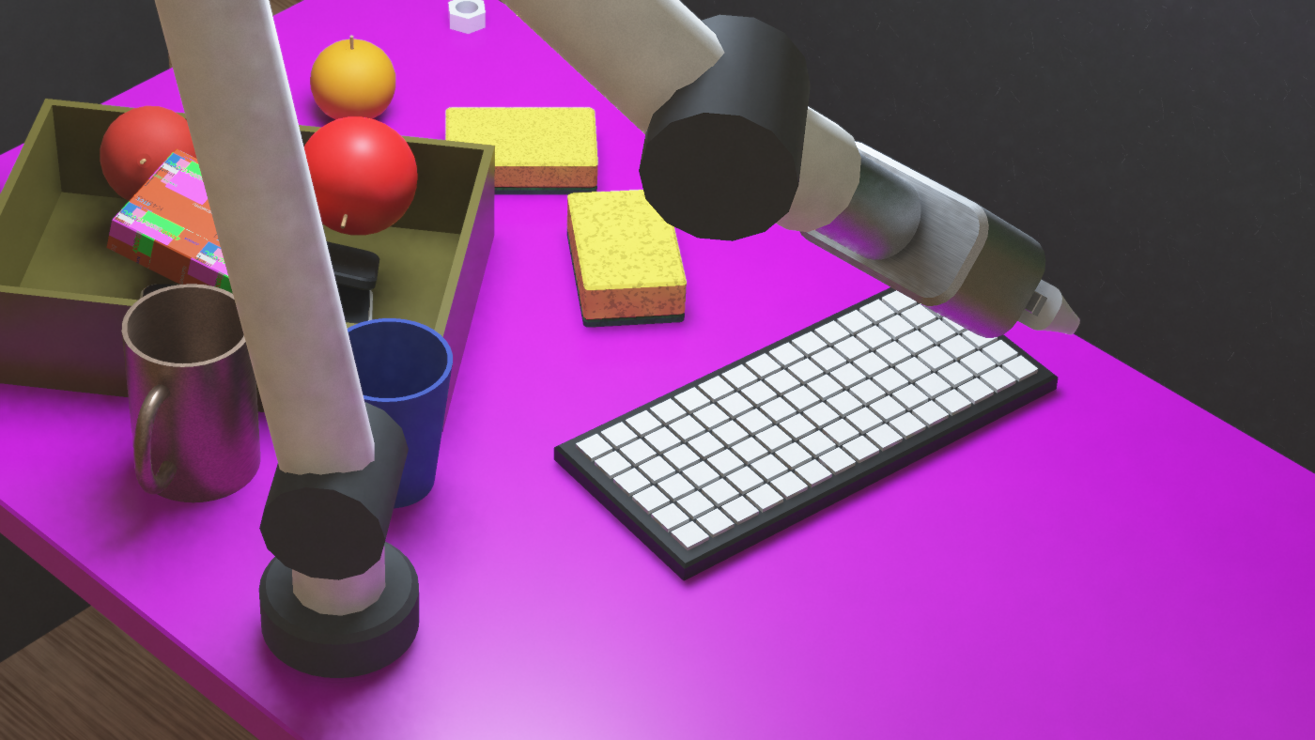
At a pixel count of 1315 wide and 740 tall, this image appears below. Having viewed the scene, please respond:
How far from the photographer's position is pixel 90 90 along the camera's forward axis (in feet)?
8.47

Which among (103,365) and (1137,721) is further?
(103,365)

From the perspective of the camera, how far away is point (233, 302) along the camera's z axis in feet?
5.91

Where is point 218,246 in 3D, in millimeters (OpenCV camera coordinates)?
(-272, -76, 1875)

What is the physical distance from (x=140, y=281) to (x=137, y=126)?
10.3 cm

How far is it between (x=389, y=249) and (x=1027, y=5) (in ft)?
1.74

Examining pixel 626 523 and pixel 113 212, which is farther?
pixel 113 212

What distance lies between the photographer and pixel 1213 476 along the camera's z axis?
6.152 feet

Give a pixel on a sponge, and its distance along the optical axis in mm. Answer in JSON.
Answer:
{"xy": [533, 146], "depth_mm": 2061}

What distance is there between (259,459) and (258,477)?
1.3cm

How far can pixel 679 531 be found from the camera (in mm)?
1794

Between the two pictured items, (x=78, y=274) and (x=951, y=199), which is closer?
(x=951, y=199)

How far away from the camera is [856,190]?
1384mm

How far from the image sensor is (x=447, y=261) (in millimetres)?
2001

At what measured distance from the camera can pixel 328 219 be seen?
190.9 cm

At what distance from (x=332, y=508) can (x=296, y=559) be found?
0.152 ft

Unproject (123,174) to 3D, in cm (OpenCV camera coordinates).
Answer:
(-34.3, -12.6, 194.5)

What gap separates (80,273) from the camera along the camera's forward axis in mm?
1976
